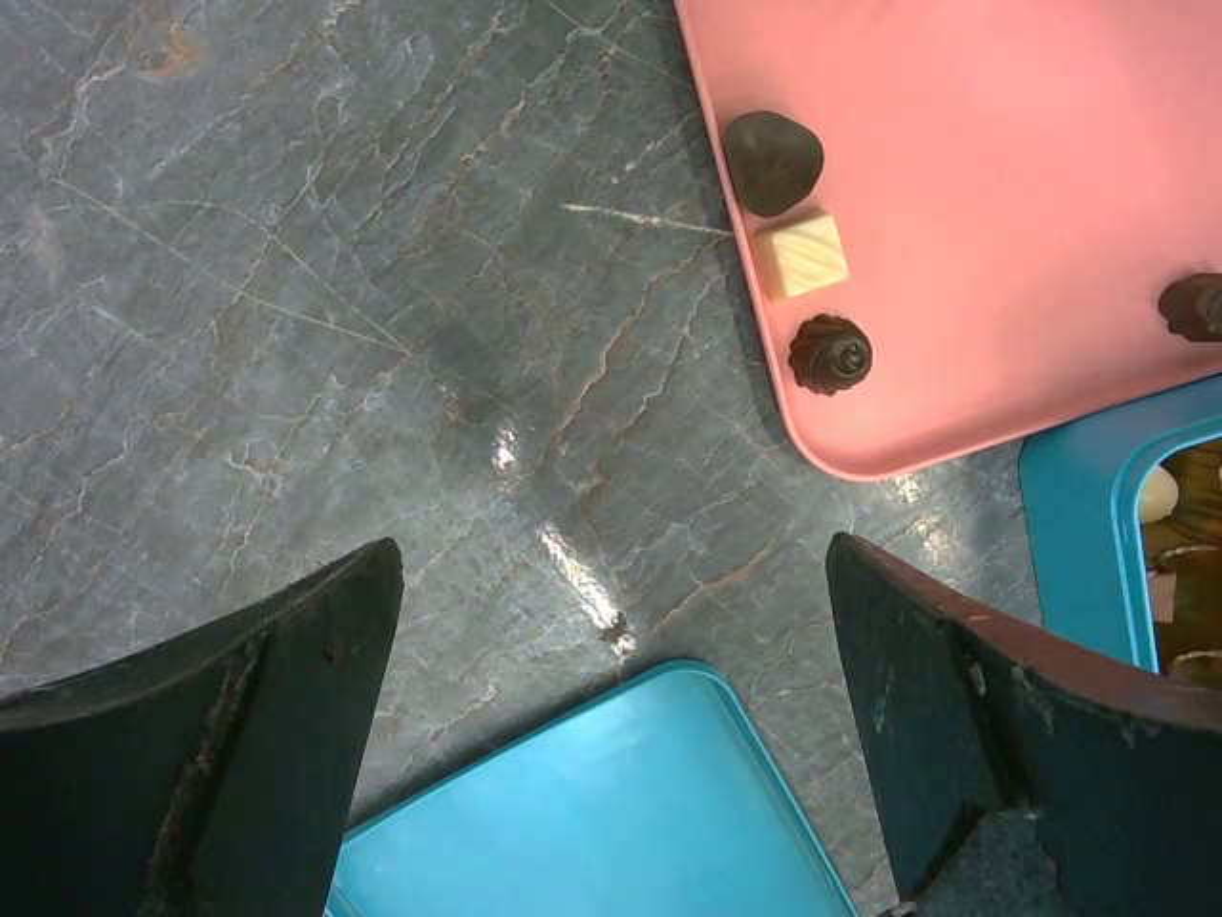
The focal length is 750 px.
If the image were flipped top to bottom before planning, on which side, right or left, would the cream cube at x=804, y=253 appear? right
From the viewpoint of someone looking out from the camera, is the smooth pink tray at x=1020, y=182 on their right or left? right
